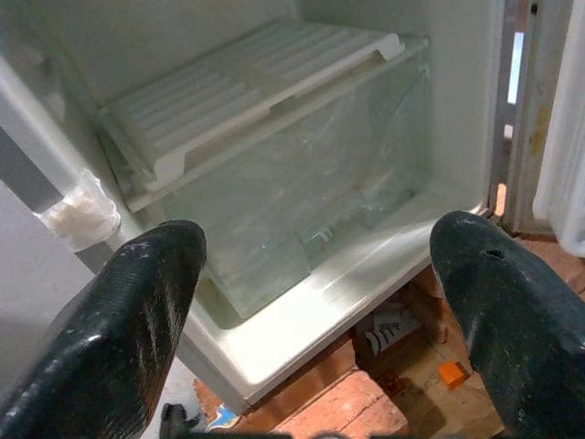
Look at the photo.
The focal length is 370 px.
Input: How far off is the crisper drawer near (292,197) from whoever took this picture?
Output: 0.451 meters.
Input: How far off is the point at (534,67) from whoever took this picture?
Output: 0.366 meters.
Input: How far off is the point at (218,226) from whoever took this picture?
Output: 0.409 meters.
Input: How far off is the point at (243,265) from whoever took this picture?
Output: 0.455 meters.
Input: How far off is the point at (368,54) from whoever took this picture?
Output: 0.406 meters.
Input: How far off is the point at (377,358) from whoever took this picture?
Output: 0.664 meters.
